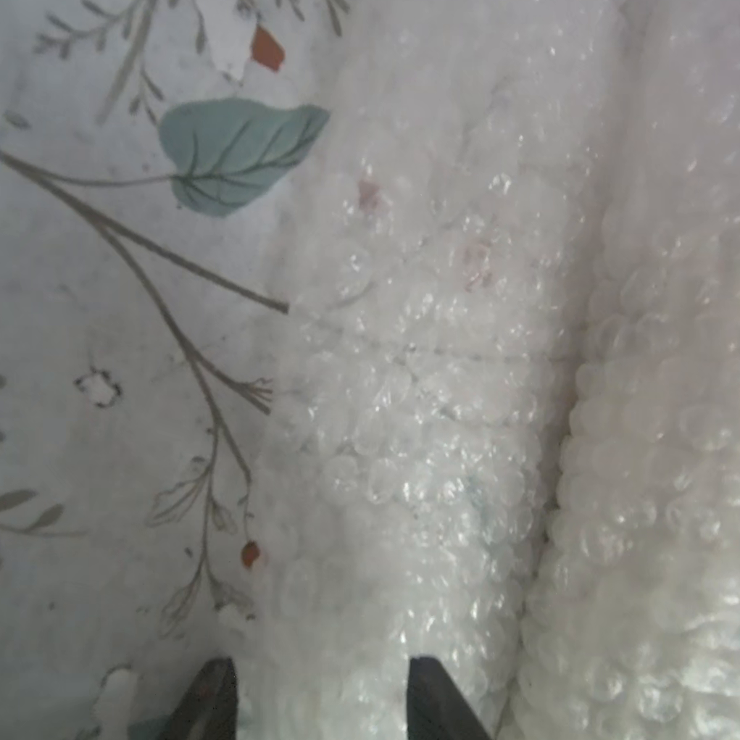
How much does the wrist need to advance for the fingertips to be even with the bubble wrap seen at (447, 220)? Roughly 5.1 cm.
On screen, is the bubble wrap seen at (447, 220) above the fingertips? Yes.
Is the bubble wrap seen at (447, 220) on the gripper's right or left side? I'd say right.
